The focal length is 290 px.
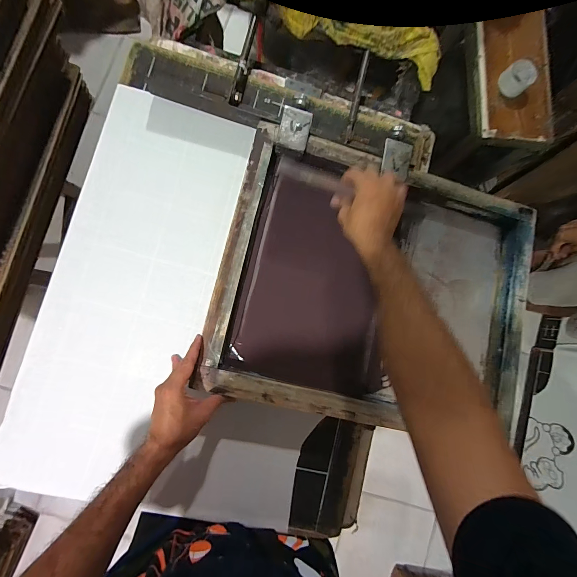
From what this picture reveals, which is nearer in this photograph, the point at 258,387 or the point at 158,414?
the point at 158,414

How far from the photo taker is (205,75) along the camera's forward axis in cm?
55.5

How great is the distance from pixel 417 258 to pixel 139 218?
528mm

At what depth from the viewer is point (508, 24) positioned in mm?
874

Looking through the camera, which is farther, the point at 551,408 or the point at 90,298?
the point at 551,408

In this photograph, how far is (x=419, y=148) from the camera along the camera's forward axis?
1.971 feet

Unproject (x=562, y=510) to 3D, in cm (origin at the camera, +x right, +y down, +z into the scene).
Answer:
(109.0, 88.4, 115.4)

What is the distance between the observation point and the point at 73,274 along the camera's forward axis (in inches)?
19.46

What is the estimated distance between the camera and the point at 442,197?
0.559 metres

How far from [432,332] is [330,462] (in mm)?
353

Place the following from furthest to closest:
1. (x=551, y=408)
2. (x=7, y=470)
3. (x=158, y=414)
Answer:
1. (x=551, y=408)
2. (x=7, y=470)
3. (x=158, y=414)

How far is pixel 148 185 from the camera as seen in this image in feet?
1.726

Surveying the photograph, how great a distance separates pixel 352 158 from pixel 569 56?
1300 millimetres

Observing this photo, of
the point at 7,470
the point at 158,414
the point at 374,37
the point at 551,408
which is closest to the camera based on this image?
the point at 158,414

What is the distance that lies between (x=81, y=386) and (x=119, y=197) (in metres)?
0.331

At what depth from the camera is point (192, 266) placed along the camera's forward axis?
0.527 metres

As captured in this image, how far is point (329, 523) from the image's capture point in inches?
20.27

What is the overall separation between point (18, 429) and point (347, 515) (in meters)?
0.578

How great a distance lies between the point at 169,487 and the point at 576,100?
1782 mm

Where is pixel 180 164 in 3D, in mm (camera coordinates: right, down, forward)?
(-200, -231, 539)

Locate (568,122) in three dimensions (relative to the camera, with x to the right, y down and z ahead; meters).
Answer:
(1.084, -0.643, 1.123)

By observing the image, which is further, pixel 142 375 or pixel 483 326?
pixel 483 326

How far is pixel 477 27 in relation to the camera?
83.9cm
